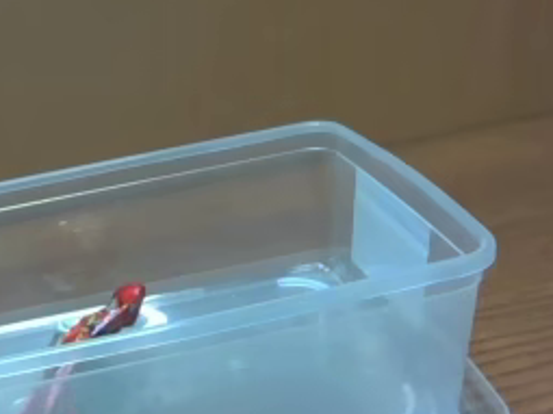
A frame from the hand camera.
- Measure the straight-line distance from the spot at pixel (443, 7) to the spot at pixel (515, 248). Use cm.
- 24.7 centimeters or so.
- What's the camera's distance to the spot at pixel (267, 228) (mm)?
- Its depth is about 465 millimeters.
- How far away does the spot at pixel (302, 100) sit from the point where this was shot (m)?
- Its depth is about 0.647 meters.
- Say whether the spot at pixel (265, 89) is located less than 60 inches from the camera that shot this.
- yes
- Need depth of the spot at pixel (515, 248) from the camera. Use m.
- It's 0.512 meters away.
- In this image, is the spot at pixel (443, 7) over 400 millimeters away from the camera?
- yes
